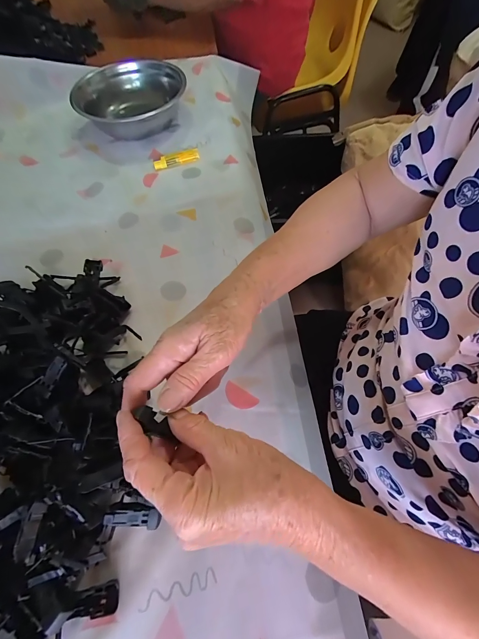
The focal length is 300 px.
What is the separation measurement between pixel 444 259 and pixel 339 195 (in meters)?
0.136

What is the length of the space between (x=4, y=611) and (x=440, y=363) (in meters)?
0.406

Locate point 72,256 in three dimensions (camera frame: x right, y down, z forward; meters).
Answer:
(-0.241, -0.090, 0.427)

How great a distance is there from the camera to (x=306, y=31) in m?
0.832

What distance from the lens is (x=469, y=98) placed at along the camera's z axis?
0.211 meters

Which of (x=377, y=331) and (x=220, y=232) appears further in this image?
(x=220, y=232)

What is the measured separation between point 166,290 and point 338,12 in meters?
1.184

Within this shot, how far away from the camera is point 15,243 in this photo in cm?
44.1

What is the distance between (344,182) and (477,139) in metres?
0.140

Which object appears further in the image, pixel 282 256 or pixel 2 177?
pixel 2 177

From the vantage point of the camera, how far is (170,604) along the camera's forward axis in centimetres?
24.7

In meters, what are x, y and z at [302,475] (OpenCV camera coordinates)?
(0.040, 0.099, 0.187)

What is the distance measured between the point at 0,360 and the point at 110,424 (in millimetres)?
146

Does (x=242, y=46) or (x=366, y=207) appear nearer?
(x=366, y=207)

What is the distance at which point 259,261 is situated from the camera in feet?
0.844

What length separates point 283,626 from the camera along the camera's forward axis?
23.7cm

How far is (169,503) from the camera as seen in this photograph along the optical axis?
0.547ft

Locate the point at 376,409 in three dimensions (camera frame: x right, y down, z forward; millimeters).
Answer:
(142, 93, 307)

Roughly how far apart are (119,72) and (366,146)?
0.510 metres

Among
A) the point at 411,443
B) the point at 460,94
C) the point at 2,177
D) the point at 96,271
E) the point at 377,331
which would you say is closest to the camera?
the point at 460,94

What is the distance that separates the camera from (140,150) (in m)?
0.545

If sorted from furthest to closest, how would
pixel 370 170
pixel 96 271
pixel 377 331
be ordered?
pixel 96 271 > pixel 377 331 > pixel 370 170

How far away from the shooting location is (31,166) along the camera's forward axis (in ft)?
1.722
